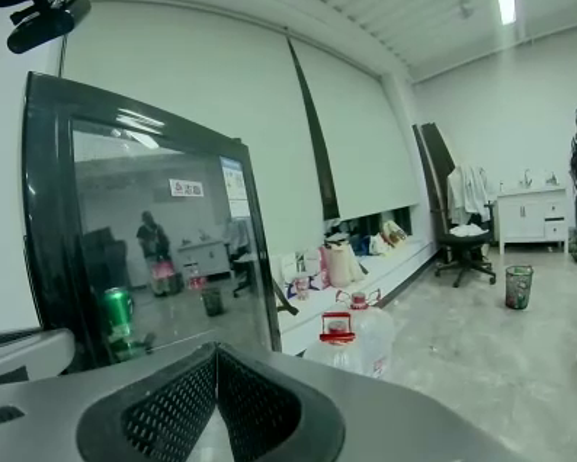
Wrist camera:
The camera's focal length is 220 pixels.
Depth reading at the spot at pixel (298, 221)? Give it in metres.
1.65 m
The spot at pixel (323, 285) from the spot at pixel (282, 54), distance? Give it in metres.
1.99 m
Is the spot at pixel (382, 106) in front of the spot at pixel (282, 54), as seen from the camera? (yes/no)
no
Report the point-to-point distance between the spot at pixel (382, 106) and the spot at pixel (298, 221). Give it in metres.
2.41 m
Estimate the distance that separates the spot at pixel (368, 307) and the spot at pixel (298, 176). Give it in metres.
1.06 m
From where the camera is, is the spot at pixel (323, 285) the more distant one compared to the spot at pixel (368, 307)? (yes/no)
yes
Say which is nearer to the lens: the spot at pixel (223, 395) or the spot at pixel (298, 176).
the spot at pixel (223, 395)
